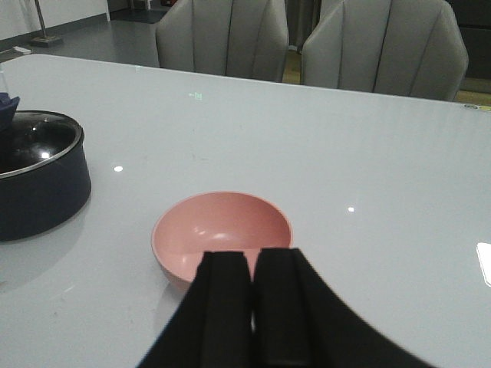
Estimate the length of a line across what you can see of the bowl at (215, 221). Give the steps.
True span ≈ 13.3 cm
Edges: (152, 249), (288, 222)
Span in pixels = √((288 - 152)² + (249 - 222)²) = 139 px
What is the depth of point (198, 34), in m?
1.355
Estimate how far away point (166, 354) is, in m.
0.071
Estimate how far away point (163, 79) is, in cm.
89.7
